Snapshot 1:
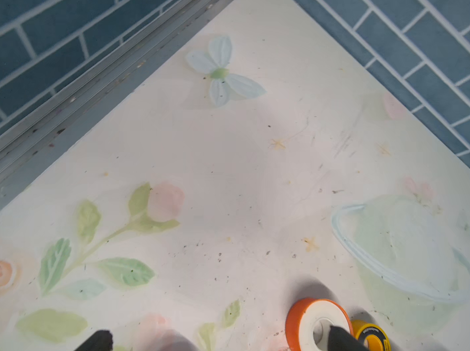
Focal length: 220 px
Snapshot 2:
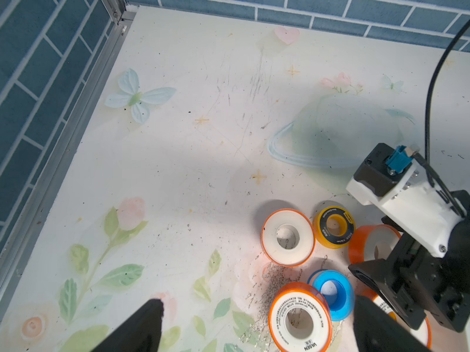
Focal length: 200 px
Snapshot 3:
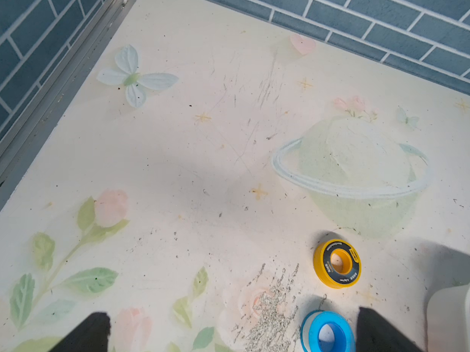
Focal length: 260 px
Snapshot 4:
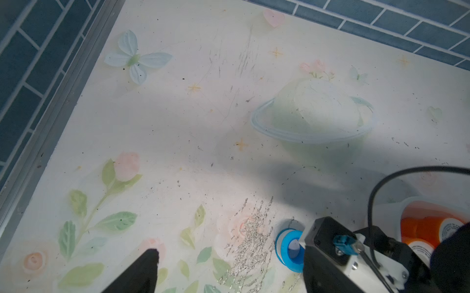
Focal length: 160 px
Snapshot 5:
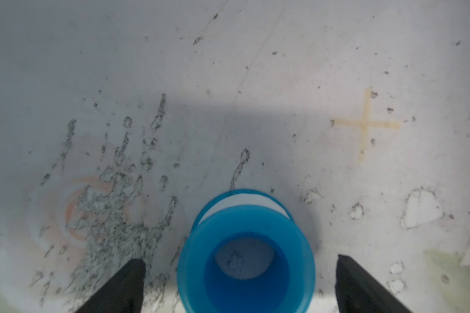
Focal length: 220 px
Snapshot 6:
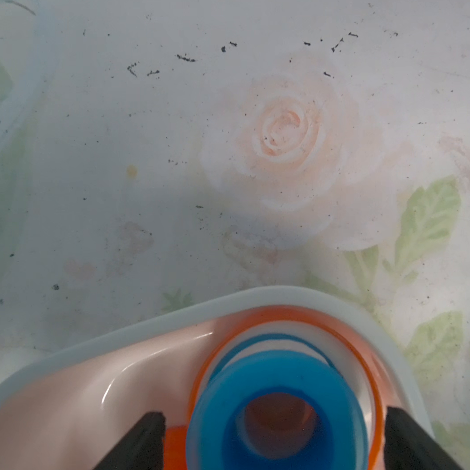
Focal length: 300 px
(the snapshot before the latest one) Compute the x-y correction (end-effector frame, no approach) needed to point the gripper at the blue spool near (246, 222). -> 0.3 cm right, 2.2 cm up
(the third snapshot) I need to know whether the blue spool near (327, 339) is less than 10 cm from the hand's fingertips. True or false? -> false
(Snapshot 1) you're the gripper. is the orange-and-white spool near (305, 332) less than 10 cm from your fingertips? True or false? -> false
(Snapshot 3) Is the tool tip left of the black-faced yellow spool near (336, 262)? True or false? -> true
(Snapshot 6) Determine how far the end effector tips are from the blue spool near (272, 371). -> 1.2 cm
